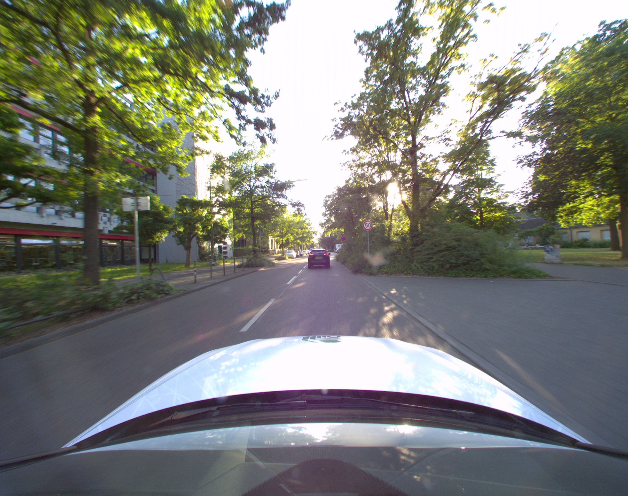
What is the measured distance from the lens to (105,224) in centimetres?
2210

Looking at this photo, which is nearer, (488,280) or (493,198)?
(488,280)

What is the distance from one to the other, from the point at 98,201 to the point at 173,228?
12.8 meters

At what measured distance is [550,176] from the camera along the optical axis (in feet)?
55.7

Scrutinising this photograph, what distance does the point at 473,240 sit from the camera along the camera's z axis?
36.2 feet

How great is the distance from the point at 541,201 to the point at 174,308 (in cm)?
1992

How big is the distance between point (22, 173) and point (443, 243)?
16512 millimetres

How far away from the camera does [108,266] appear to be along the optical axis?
76.2 feet

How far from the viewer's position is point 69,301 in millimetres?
5380

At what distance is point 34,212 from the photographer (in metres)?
17.5

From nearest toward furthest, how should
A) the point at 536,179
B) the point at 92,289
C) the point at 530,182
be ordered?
the point at 92,289, the point at 530,182, the point at 536,179

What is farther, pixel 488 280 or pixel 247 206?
pixel 247 206

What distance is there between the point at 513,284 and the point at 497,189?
66.9ft

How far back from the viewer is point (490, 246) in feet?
34.0

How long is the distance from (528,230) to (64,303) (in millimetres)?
56224

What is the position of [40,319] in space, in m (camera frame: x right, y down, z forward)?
(-5.50, 1.42, 4.64)

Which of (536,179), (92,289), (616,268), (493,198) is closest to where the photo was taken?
(92,289)

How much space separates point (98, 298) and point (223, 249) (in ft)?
111

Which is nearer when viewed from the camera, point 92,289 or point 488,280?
point 92,289

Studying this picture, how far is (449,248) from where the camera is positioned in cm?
1084

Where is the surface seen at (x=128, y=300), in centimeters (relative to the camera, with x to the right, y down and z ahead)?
(-545, 153, 672)

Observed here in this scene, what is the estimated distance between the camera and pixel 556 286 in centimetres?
711

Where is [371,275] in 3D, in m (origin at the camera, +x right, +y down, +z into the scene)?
(2.83, 1.51, 12.62)
